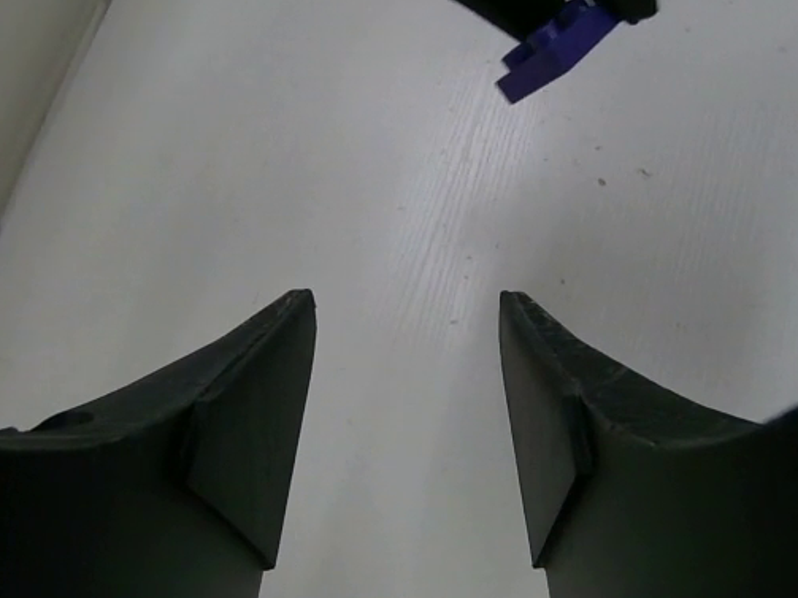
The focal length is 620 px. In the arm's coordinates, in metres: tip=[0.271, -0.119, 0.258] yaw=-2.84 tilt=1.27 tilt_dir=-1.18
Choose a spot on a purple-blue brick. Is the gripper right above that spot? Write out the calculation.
Purple-blue brick: at (583, 45)
Spot straight below the gripper: (539, 405)
Gap right in the image ≈ 0.049 m
Gap up in the image ≈ 0.079 m
Image right, in the arm's axes = (cos(yaw), sin(yaw)) = (cos(-2.84), sin(-2.84)) = (-0.955, -0.297)
Image up, in the arm's axes = (-sin(yaw), cos(yaw)) = (0.297, -0.955)
Move = gap right · image right + gap up · image up = 0.049 · (-0.955, -0.297) + 0.079 · (0.297, -0.955) = (-0.023, -0.090) m
Target = tip + move = (0.271, -0.119) + (-0.023, -0.090) = (0.248, -0.209) m
Distance to move = √((-0.023)² + (-0.090)²) = 0.093 m
Lined up (within 0.02 m)? 0.093 ≥ 0.02, so no
